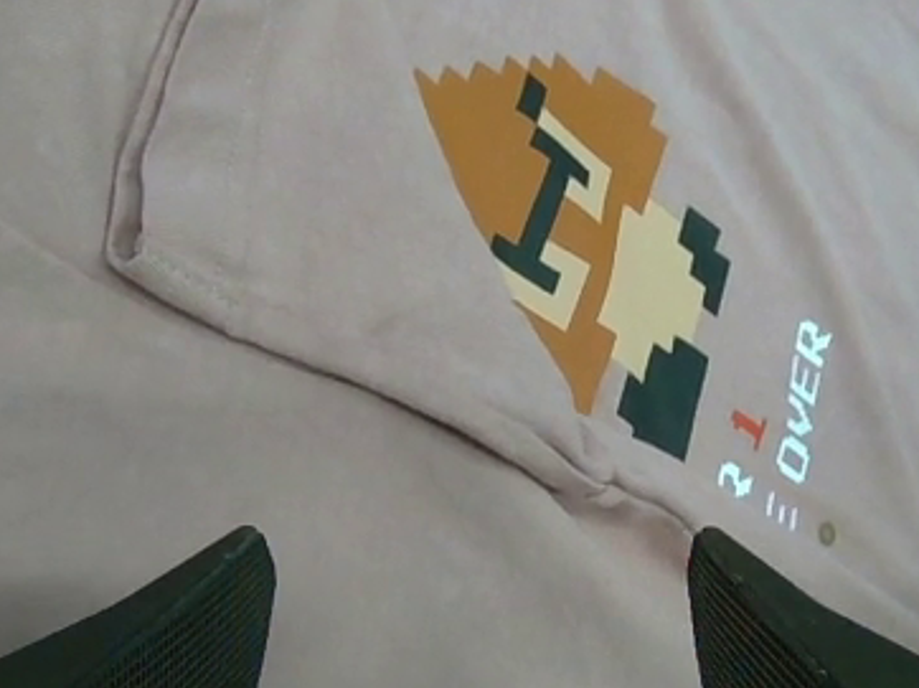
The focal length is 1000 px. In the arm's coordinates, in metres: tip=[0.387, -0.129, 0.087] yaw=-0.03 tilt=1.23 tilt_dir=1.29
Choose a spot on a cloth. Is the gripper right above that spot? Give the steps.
Cloth: at (478, 204)
Going straight down, the gripper lands at: (297, 591)
Gap right in the picture ~ 0.042 m
Gap up in the picture ~ 0.100 m
Picture right, in the arm's axes = (cos(yaw), sin(yaw)) = (cos(-0.03), sin(-0.03)) = (1.000, -0.030)
Picture up, in the arm's axes = (-sin(yaw), cos(yaw)) = (0.030, 1.000)
Move = gap right * picture right + gap up * picture up = 0.042 * (1.000, -0.030) + 0.100 * (0.030, 1.000) = (0.045, 0.099) m
New position = tip + move = (0.387, -0.129) + (0.045, 0.099) = (0.432, -0.030) m
Length of the move = sqrt(0.045**2 + 0.099**2) = 0.109 m
Lined up (within 0.02 m)? 0.109 >= 0.02, so no
